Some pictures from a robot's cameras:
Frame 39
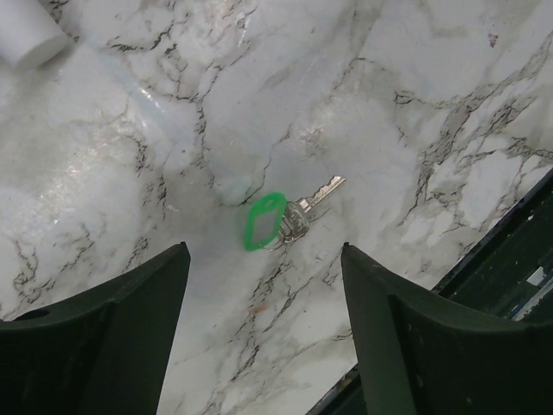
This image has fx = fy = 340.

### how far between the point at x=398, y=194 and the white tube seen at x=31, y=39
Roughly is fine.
Just about 202 mm.

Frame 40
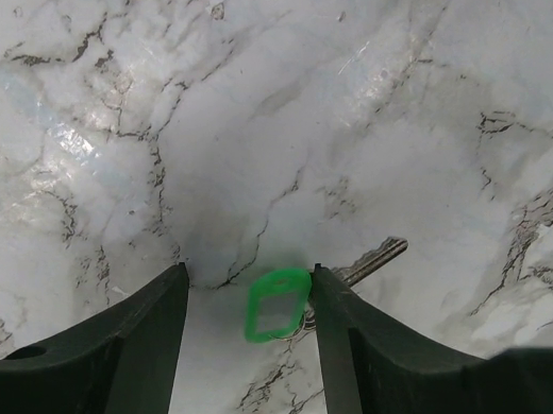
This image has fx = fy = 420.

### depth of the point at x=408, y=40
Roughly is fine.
About 137 mm.

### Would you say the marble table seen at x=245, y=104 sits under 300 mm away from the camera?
Yes.

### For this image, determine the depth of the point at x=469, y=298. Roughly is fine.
Around 174 mm.

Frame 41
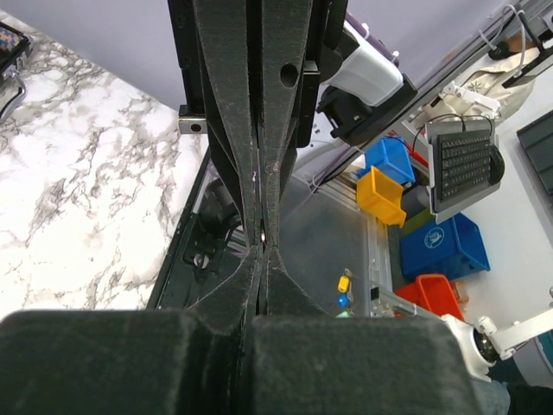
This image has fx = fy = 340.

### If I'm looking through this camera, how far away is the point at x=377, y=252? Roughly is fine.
The point at x=377, y=252 sits about 989 mm away.

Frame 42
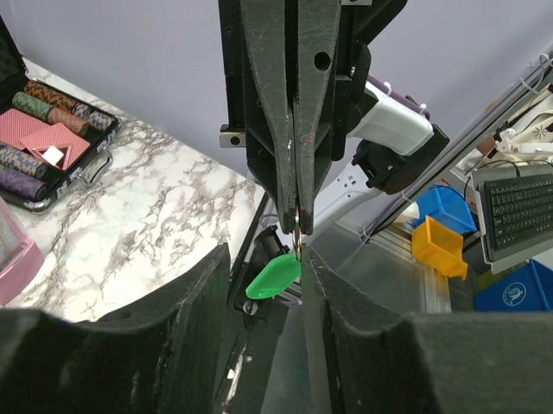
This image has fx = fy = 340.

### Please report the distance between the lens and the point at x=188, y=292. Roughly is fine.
About 92 mm.

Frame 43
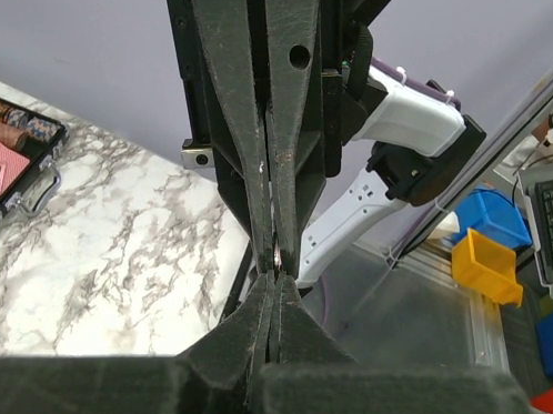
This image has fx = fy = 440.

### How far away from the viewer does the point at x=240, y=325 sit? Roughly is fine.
Its depth is about 96 mm.

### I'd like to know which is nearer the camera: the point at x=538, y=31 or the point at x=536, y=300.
Going with the point at x=538, y=31.

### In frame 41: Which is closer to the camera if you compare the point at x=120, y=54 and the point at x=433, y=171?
Should be the point at x=433, y=171.

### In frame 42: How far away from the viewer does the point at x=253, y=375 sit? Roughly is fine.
Looks like 608 mm.

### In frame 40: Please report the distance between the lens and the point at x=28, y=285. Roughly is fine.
About 145 mm from the camera.

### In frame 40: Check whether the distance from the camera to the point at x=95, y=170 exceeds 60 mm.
Yes.

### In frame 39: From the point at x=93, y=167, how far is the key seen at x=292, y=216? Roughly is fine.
About 110 mm, straight-line.

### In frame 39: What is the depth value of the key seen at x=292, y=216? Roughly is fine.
The key seen at x=292, y=216 sits about 203 mm away.

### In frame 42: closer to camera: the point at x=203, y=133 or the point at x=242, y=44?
The nearer one is the point at x=242, y=44.

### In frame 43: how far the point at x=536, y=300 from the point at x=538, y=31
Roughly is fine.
Around 2346 mm.

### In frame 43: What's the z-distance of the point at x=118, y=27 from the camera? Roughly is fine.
The depth is 789 mm.

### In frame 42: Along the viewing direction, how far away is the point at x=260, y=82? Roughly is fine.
158 mm from the camera.

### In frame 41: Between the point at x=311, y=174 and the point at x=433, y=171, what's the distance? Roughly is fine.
The distance is about 380 mm.

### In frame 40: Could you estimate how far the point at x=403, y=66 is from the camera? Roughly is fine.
Approximately 140 mm.

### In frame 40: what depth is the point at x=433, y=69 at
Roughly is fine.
It's roughly 141 mm from the lens.

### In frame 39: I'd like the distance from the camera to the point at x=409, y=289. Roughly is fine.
Somewhere near 95 mm.

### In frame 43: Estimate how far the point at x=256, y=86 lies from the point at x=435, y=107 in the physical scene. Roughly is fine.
roughly 314 mm

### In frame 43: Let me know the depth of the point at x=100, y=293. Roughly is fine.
The depth is 661 mm.

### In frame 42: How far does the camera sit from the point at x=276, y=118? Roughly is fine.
That's 156 mm.

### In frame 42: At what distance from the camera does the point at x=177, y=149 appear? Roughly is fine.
I'd say 862 mm.

